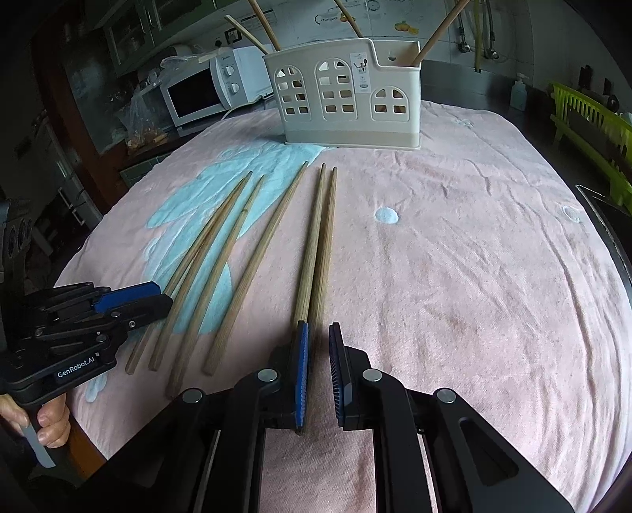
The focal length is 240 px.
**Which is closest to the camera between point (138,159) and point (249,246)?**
Point (249,246)

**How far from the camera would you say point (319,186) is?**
Roughly 228 millimetres

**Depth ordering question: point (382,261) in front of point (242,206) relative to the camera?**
Yes

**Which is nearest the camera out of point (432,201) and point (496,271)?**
Point (496,271)

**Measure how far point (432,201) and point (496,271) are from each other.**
Roughly 85 millimetres

